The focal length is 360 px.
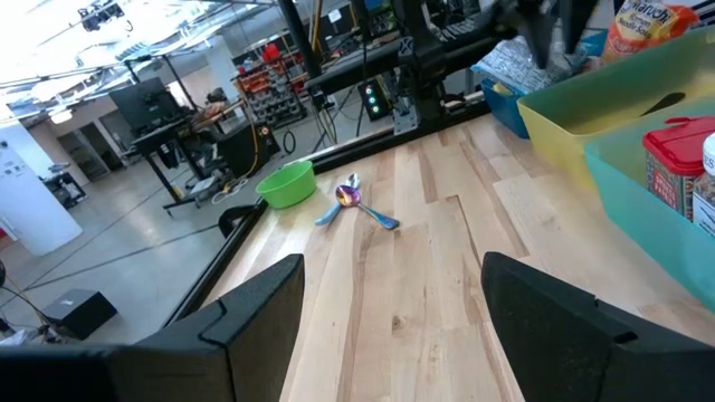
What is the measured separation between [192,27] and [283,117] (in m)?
1.646

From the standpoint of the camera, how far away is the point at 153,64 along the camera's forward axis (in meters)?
4.792

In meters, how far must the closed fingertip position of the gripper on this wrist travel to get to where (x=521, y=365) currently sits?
0.042

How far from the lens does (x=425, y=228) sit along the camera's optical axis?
0.438 metres

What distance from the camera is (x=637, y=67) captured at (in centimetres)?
48.9

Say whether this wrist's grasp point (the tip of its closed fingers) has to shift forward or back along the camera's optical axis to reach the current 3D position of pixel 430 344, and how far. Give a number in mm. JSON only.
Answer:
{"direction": "forward", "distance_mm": 178}

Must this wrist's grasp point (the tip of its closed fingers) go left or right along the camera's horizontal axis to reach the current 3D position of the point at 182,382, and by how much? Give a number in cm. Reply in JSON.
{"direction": "left", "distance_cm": 3.4}

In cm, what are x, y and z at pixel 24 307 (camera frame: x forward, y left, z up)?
(315.8, 296.8, -90.7)

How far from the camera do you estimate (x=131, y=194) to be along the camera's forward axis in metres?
5.102

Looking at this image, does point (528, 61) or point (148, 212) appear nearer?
point (528, 61)

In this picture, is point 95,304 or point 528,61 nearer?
point 528,61

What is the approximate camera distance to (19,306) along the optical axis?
126.91 inches

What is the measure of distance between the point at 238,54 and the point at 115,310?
354.0 cm

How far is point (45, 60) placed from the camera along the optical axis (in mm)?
4566

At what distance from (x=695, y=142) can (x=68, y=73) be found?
621.3cm

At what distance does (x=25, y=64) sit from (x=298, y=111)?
3439mm

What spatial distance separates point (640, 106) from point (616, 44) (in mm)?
115

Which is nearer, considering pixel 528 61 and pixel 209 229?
pixel 528 61

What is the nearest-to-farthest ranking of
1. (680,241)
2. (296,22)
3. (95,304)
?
(680,241) → (296,22) → (95,304)

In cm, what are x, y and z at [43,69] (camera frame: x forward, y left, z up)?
(458.5, 406.9, 172.9)

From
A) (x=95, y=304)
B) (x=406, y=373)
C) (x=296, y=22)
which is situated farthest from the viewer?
(x=95, y=304)

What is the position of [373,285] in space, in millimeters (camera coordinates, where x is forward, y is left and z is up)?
(382, -14, -85)

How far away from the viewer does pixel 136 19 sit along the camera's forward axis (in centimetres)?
461.7

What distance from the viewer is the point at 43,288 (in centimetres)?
385.1

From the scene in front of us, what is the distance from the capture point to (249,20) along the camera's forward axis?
4793mm

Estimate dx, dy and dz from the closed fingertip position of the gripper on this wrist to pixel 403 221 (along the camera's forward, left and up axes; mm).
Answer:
(365, -46, -3)

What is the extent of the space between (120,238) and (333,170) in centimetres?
469.9
